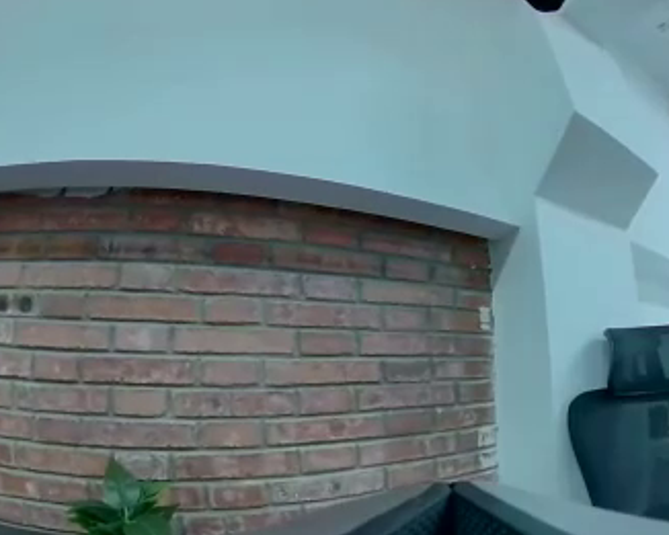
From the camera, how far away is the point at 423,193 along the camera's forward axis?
1.976ft

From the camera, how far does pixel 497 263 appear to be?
2.322ft

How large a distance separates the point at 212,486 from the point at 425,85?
0.97m

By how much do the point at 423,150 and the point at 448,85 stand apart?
247mm

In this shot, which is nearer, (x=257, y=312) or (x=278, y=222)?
(x=257, y=312)

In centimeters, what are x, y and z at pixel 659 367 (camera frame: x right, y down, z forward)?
(68.5, 19.7, 39.8)

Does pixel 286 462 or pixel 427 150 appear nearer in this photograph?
pixel 286 462

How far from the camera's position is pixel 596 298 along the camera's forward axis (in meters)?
0.55

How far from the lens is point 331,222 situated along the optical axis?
0.70m

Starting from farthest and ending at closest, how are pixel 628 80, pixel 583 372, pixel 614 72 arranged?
pixel 628 80, pixel 614 72, pixel 583 372

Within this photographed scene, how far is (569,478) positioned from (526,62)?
102.2 centimetres

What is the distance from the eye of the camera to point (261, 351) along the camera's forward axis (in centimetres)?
60.0

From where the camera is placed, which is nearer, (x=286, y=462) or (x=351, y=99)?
(x=286, y=462)

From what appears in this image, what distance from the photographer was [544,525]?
0.05m

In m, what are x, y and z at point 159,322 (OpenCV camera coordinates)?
(-0.336, 0.093, 0.585)

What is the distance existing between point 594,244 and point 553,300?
0.799 feet

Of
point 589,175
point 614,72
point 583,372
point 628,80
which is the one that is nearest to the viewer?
point 583,372

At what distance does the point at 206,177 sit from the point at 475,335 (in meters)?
0.66

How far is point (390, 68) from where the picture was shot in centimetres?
68.3

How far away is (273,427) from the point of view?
558 millimetres

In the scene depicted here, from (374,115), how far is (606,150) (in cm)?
53.8

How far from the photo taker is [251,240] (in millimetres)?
660

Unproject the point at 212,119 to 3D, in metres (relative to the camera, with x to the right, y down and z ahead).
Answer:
(-0.227, -0.264, 0.564)
